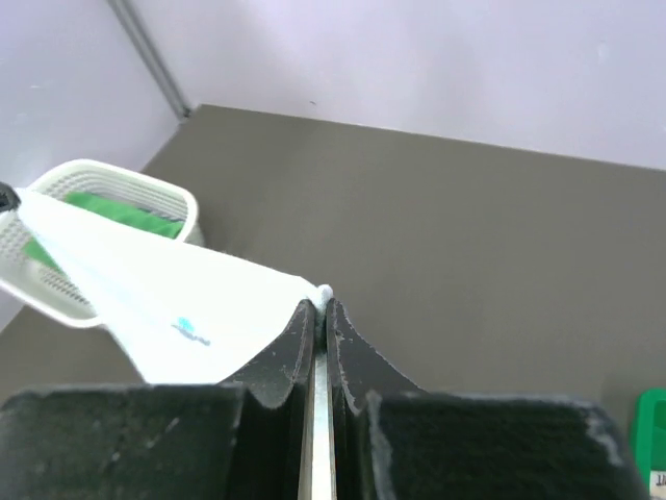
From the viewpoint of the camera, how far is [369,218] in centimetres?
62.1

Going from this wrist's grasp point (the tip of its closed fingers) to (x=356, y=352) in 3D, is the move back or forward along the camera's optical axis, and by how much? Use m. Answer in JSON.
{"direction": "back", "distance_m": 0.055}

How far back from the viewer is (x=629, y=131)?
0.546 metres

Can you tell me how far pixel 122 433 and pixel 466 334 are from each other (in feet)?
1.653

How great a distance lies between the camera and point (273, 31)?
651 mm

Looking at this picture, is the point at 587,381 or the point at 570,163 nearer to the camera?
the point at 587,381

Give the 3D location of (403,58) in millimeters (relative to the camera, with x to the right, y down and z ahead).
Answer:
(98, -286, 597)

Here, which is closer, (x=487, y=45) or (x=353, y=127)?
(x=487, y=45)

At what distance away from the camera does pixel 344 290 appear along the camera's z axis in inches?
22.11

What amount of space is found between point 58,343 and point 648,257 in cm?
82.1

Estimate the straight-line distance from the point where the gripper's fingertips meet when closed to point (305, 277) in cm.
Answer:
43.8

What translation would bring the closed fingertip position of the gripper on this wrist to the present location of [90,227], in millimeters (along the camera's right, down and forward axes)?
(-131, -34, 70)

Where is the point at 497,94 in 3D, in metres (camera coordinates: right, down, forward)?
(0.231, -0.227, 0.579)

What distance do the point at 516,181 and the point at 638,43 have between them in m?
0.212

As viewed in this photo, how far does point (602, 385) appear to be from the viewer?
43.6 centimetres

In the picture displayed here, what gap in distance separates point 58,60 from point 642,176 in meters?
0.930

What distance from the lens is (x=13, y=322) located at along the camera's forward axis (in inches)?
24.91

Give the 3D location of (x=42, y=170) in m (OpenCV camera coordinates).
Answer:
(-0.512, -0.143, 0.693)

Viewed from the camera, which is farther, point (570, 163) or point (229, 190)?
point (229, 190)

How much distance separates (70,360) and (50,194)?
30.8 centimetres

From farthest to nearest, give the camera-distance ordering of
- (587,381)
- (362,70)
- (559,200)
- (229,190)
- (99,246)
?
1. (229,190)
2. (362,70)
3. (559,200)
4. (587,381)
5. (99,246)

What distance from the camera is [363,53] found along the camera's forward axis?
2.022ft

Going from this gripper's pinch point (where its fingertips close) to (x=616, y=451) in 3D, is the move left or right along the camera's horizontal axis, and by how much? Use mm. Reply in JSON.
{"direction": "right", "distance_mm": 25}

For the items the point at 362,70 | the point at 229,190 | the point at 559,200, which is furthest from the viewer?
the point at 229,190

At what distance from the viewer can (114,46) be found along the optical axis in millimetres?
741

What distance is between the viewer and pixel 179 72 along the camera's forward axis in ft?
2.712

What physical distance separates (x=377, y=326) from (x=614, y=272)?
0.303 metres
